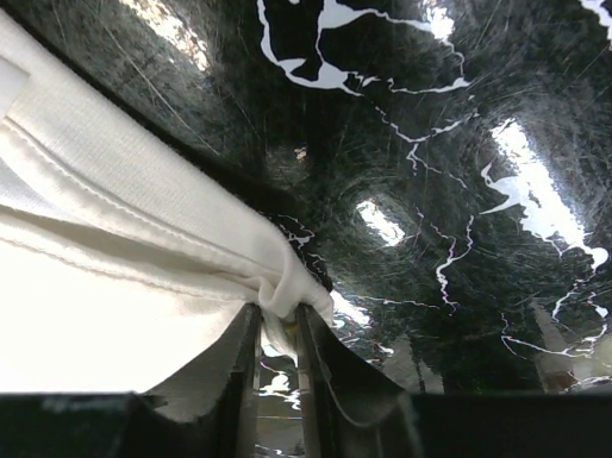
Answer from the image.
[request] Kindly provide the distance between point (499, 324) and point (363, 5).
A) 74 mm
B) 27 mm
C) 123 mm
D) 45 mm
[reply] C)
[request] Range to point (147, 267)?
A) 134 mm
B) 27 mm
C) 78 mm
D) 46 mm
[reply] A)
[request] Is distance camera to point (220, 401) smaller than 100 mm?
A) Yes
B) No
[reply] A)
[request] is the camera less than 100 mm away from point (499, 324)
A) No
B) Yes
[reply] A)
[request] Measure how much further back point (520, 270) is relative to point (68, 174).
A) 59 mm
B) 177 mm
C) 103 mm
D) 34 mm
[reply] D)
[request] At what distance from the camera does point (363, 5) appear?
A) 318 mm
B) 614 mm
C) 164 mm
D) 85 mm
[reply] D)
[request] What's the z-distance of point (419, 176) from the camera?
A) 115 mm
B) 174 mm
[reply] A)
